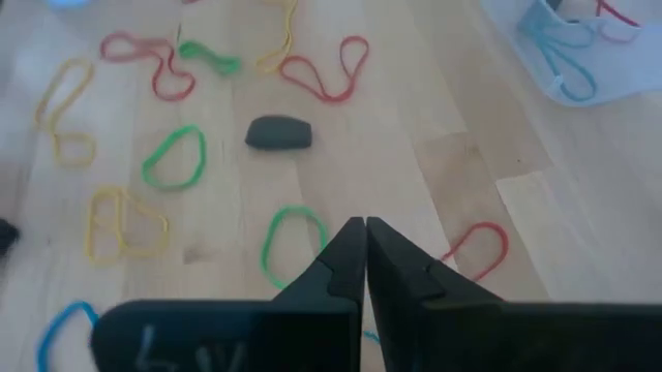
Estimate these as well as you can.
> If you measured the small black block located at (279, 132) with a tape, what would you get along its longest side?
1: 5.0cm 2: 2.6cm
1: 5.0cm
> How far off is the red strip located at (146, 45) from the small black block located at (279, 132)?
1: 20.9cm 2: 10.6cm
1: 20.9cm
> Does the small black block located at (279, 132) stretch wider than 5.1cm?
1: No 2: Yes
1: No
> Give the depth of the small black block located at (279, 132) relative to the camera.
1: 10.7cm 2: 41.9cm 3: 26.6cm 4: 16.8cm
3: 26.6cm
